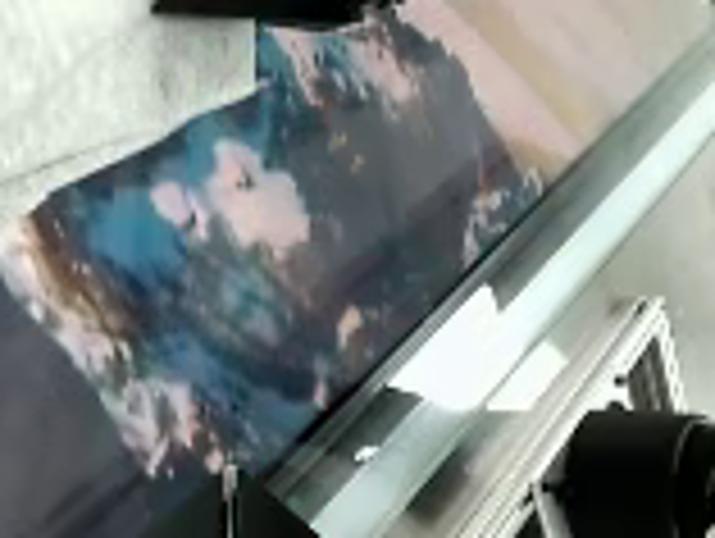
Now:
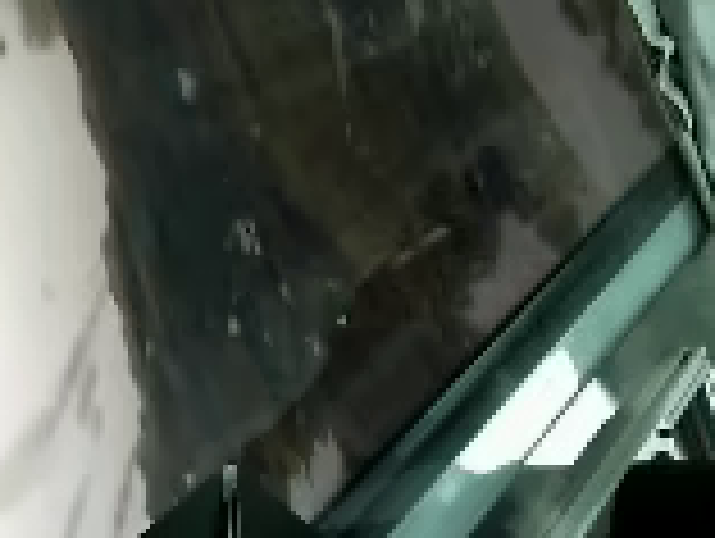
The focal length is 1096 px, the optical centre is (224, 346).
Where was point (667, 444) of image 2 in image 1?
[620, 393]
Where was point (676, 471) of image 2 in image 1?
[629, 419]
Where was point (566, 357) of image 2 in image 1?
[530, 304]
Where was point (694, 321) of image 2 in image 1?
[651, 271]
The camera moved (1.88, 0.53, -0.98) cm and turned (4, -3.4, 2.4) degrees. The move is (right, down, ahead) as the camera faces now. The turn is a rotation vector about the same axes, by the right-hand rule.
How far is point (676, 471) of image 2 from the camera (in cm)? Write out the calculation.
Same point in image 1: (629, 419)
Lens distortion: small
With the camera's turn undone = (629, 419) rotated by (-4, 3.4, -2.4) degrees = (712, 480)
Disparity in x = 712 − 676 = 36 px
Pixels from centre = 712 − 224 = 488 px
Depth = (focal length × move right − pixels from centre × move ahead) / disparity = (1096 × 1.88 − 488 × (-0.98)) / 36 = (2060.48 − (-478.24)) / 36 = 2538.72 / 36 = 70.5 cm
